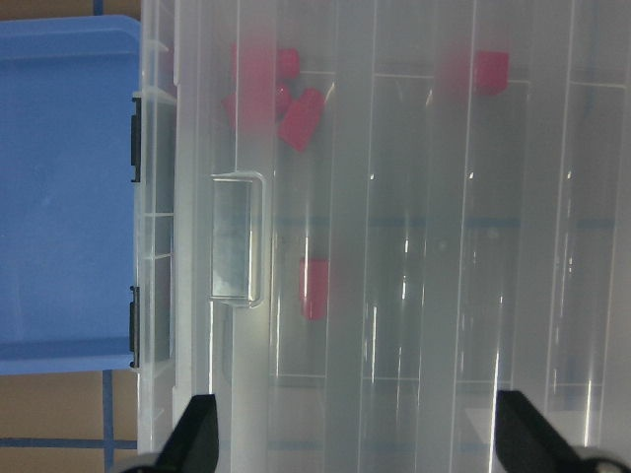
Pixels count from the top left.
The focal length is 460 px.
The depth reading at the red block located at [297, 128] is 11.8 inches.
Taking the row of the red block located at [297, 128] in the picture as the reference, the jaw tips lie below it.
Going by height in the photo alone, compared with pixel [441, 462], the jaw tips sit higher.
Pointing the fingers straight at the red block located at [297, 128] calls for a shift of 1.0 inches left and 4.5 inches up.
